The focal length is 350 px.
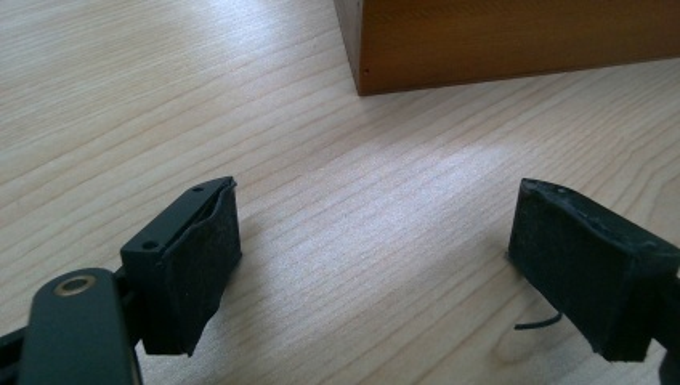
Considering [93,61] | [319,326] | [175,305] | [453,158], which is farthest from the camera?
[93,61]

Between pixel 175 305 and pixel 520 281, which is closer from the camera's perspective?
pixel 175 305

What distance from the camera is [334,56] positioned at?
0.137 m

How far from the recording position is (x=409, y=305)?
9.5 cm

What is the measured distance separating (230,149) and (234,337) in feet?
0.196

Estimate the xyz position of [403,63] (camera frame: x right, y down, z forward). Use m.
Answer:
(0.021, -0.043, 0.117)

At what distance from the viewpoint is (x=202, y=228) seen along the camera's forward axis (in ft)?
0.230

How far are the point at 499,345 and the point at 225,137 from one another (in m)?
0.105

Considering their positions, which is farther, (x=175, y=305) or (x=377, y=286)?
(x=377, y=286)

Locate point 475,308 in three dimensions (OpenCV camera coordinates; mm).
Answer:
(37, 32, 94)

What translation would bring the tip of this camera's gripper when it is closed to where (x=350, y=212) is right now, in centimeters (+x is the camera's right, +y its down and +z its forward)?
(-0.6, -0.1, -0.6)

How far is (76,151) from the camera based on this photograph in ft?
0.386

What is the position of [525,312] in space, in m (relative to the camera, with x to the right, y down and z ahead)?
(0.050, 0.032, 0.094)

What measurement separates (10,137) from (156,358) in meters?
0.097

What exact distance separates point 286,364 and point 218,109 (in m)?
0.088

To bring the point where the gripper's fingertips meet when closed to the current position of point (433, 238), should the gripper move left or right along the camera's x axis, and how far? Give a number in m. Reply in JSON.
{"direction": "right", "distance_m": 0.018}

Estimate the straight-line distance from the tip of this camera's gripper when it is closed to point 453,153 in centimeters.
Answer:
3.5

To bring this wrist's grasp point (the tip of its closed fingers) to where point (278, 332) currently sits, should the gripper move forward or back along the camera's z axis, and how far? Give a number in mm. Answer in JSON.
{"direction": "back", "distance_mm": 22}

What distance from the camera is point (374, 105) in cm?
12.6

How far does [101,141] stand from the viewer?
0.119 m

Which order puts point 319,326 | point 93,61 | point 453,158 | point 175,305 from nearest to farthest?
point 175,305 → point 319,326 → point 453,158 → point 93,61

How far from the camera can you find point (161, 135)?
0.395 feet

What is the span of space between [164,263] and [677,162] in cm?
15.4

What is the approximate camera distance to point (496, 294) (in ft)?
0.315

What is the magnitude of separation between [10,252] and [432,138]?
0.135 meters

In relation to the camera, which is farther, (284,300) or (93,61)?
(93,61)

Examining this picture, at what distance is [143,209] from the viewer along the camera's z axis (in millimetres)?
108
